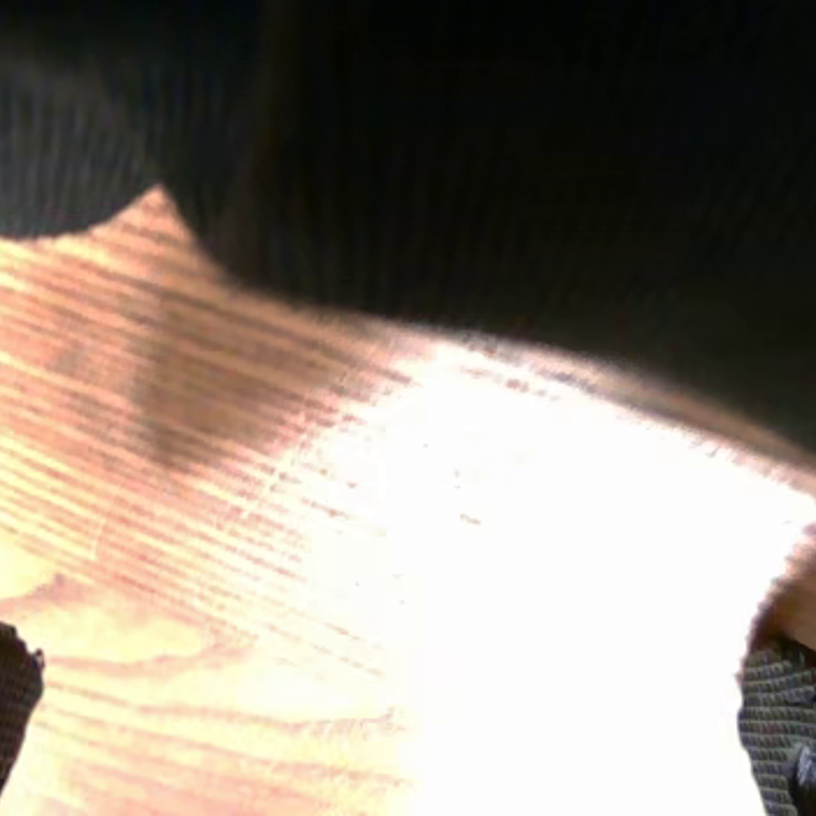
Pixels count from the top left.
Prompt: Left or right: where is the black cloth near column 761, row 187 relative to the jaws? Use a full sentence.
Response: Compared with the jaws, the black cloth near column 761, row 187 is off to the right.

